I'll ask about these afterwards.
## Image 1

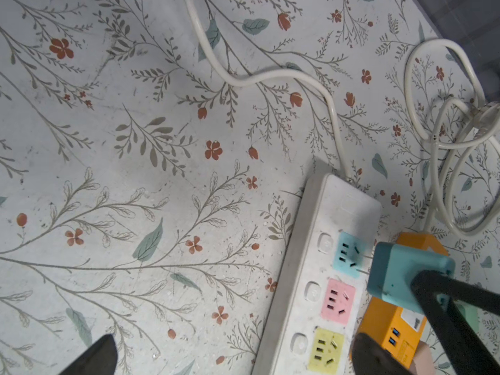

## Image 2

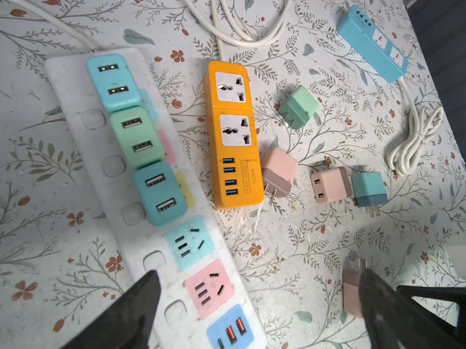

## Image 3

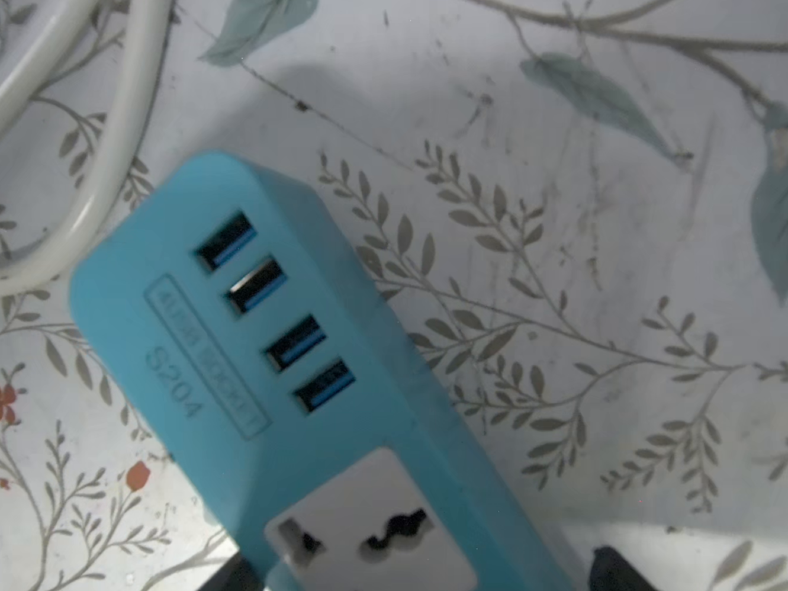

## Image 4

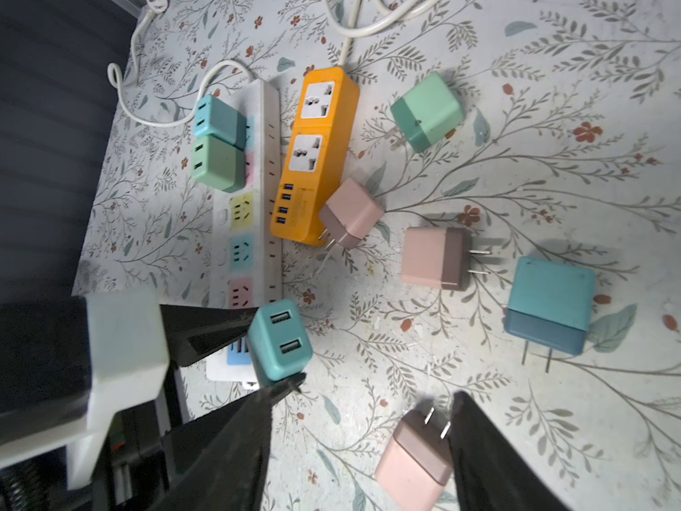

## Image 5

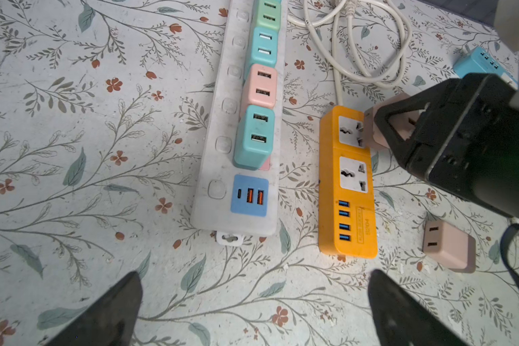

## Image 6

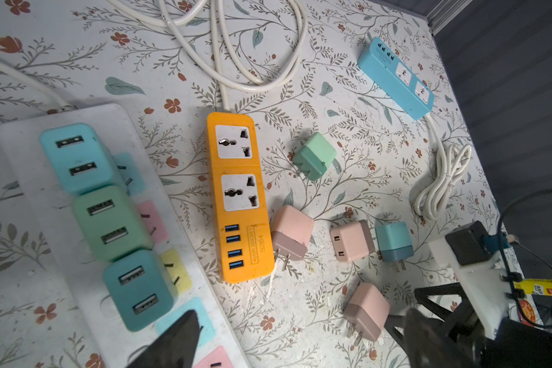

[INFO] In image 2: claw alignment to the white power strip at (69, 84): 0.161 metres left; 0.062 metres up
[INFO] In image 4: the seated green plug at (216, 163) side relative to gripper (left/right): left
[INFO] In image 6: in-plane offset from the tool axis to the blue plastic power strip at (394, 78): 0.168 metres right; 0.077 metres up
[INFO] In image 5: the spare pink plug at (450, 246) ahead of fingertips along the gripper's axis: 0.122 metres
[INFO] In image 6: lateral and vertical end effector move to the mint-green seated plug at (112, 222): 0.114 metres left; 0.011 metres up
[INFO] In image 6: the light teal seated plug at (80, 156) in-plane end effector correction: 0.135 metres left; 0.045 metres up
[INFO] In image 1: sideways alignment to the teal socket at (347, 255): 0.108 metres right
